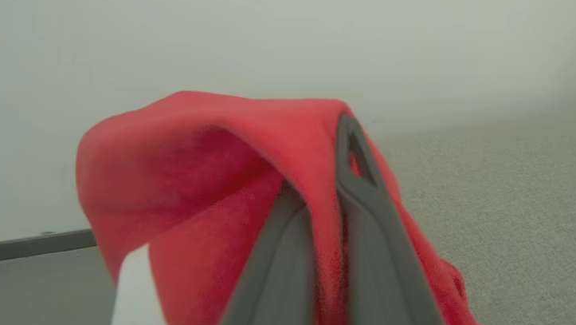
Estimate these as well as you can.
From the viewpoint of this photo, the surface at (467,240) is 15.0 inches away.
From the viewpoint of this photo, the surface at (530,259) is 13.9 inches away.
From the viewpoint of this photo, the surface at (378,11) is 25.1 inches away.
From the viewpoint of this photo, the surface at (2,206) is 29.0 inches away.
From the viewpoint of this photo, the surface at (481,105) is 30.4 inches away.
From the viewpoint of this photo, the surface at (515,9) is 26.4 inches away.
